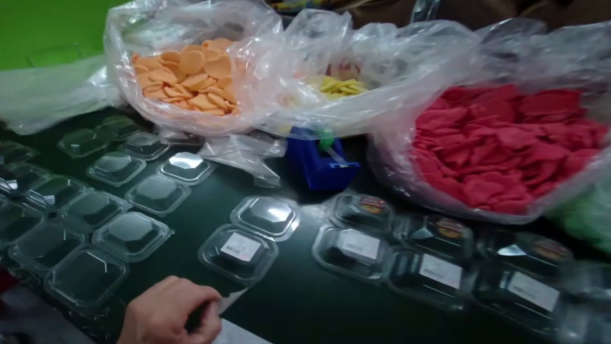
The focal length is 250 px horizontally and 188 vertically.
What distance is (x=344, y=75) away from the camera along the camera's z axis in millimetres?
670

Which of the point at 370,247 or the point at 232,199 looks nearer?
the point at 370,247

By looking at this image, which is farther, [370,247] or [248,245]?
[370,247]

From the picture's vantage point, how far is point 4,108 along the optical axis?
36.6cm

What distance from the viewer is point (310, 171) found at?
45.0 cm

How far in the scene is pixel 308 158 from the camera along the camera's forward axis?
18.00 inches

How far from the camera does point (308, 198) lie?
1.547 ft

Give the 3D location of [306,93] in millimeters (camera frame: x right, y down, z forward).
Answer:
(-5, -161, 464)

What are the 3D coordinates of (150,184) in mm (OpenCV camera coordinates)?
(-220, 19, 333)

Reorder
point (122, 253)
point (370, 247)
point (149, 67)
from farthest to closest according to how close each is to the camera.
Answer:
point (149, 67) > point (370, 247) > point (122, 253)

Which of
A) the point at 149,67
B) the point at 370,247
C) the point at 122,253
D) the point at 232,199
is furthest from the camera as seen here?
the point at 149,67

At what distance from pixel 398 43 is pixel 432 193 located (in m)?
0.311

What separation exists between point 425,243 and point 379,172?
0.532 ft

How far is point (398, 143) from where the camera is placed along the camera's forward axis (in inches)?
19.30

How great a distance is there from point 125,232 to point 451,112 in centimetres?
55.0

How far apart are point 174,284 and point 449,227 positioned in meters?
0.374

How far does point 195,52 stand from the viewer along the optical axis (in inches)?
20.92

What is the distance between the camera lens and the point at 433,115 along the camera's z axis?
1.814 feet

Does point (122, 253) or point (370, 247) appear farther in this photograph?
point (370, 247)

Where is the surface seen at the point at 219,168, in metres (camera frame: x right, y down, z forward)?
(-0.139, -0.012, 0.433)

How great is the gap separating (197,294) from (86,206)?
264 millimetres

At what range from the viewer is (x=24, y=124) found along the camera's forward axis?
35.9 centimetres

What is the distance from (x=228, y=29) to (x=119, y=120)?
409 mm
